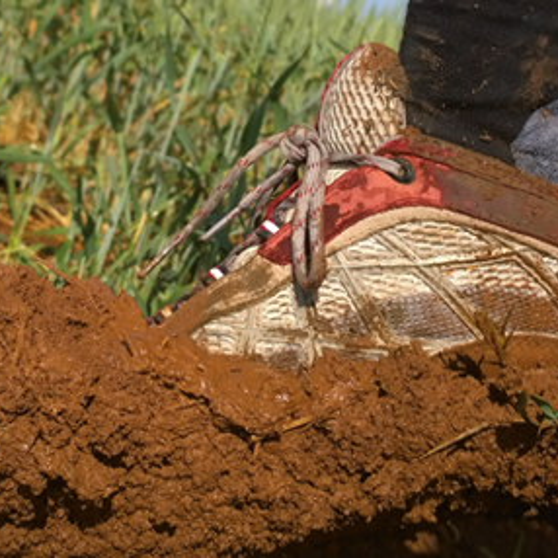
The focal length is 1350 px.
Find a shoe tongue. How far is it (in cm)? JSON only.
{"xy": [363, 102], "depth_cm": 49.7}
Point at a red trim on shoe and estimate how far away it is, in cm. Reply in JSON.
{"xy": [478, 205], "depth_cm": 47.5}
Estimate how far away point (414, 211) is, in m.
0.48
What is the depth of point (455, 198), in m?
0.47
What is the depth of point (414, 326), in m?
0.49
